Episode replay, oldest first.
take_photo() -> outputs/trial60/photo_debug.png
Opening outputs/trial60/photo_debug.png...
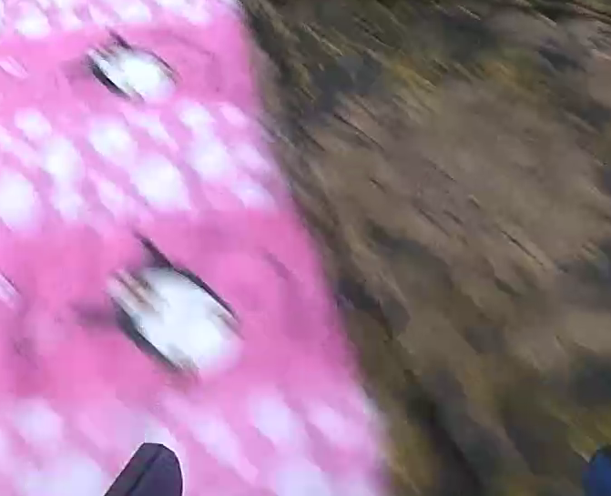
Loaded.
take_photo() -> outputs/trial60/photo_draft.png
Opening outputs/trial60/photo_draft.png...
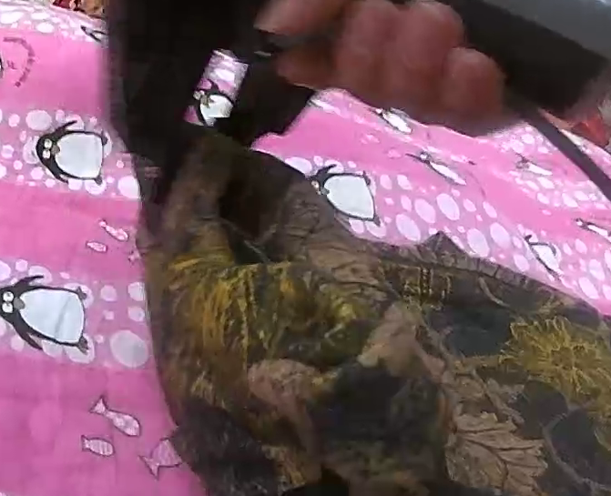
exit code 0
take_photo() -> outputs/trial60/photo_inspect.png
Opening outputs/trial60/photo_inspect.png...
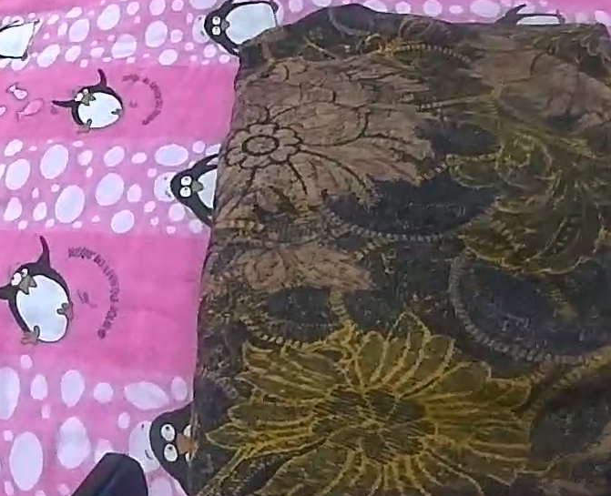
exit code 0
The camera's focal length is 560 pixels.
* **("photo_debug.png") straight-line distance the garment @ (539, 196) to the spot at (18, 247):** 20 cm.
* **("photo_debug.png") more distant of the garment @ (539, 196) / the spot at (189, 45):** The spot at (189, 45).
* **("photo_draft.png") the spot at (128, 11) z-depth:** 16 cm.
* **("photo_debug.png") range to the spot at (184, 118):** 23 cm.
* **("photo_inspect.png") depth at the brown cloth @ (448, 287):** 21 cm.
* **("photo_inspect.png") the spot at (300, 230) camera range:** 23 cm.
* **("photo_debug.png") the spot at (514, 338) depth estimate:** 17 cm.
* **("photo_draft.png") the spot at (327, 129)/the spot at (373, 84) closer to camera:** The spot at (373, 84).
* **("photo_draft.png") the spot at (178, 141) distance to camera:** 22 cm.
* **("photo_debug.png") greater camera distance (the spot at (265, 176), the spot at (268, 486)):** The spot at (265, 176).
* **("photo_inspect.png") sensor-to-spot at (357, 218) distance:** 23 cm.
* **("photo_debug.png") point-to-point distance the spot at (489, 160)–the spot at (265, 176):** 10 cm.
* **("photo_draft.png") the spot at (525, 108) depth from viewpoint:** 13 cm.
